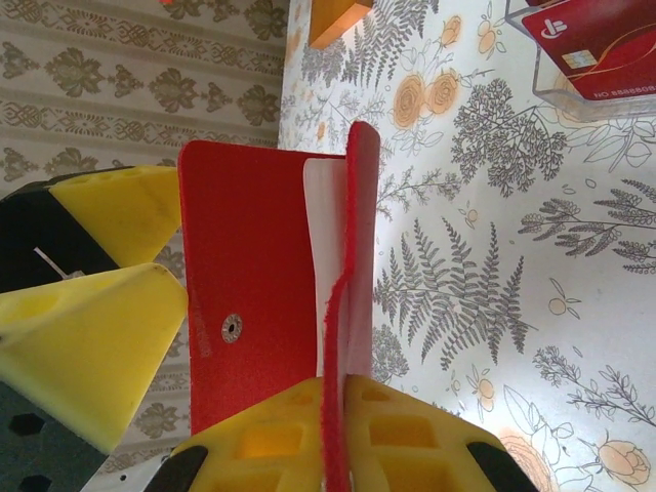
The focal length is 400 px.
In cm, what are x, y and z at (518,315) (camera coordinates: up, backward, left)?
(-3.6, -20.8, -9.8)

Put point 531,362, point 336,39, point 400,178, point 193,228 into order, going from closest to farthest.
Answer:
point 193,228
point 531,362
point 400,178
point 336,39

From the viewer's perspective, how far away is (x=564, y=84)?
188 mm

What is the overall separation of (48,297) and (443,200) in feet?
0.749

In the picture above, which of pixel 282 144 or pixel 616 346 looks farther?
pixel 282 144

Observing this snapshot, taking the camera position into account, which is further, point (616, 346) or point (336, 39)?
point (336, 39)

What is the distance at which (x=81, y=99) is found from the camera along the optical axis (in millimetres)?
585

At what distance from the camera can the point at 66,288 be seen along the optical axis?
92 millimetres

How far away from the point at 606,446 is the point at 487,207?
12.6 centimetres

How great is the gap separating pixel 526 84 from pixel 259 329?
7.32 inches

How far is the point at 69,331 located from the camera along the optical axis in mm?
82

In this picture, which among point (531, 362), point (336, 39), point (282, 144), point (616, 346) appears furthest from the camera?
point (282, 144)

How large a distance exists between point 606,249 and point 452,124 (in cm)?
12.8

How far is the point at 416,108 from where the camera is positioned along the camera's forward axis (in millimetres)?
296

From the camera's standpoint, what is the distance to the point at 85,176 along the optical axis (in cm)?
18.7

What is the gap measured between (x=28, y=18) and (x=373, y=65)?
51.5cm

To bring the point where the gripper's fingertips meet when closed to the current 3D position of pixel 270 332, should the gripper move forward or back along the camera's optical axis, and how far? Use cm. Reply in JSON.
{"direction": "forward", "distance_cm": 3.4}

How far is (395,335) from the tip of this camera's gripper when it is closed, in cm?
22.6

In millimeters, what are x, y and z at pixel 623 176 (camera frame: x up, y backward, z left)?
(28, -163, -120)

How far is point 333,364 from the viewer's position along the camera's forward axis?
0.070 meters

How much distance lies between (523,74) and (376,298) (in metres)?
0.197

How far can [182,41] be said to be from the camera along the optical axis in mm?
625

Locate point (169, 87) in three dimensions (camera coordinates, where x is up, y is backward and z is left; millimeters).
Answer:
(250, -628, 255)

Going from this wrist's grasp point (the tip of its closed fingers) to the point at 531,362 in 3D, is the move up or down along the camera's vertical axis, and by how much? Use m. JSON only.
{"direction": "down", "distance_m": 0.023}

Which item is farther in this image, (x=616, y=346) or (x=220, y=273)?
(x=616, y=346)

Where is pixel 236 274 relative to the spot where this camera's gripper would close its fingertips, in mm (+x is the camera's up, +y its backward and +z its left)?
(27, -31, 31)

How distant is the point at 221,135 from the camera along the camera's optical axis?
0.671 m
